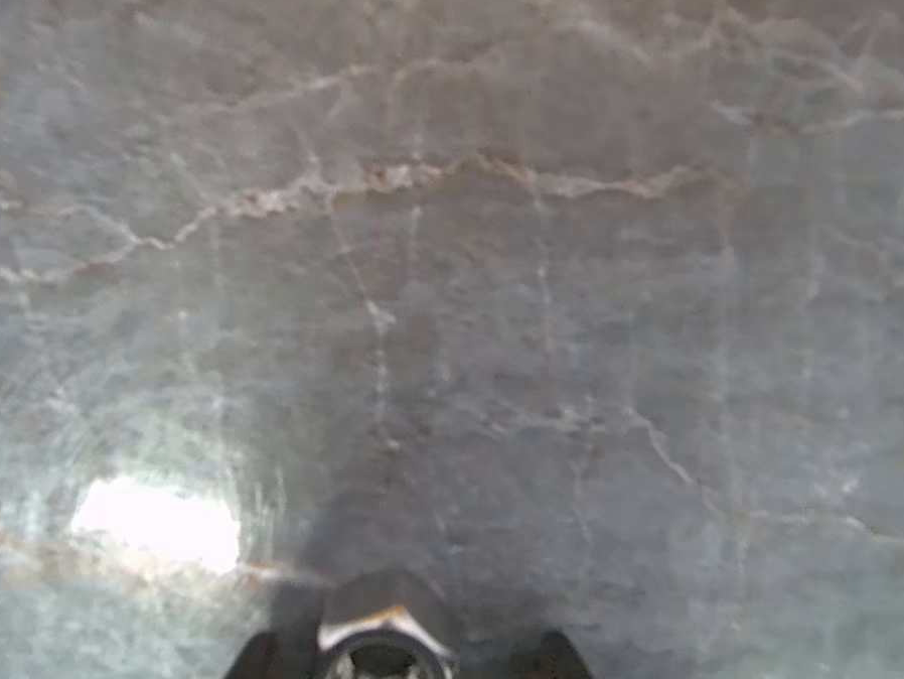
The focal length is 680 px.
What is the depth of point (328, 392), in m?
0.09
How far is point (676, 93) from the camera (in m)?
0.08
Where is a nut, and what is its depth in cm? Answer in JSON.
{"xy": [392, 633], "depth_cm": 9.0}
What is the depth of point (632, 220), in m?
0.08
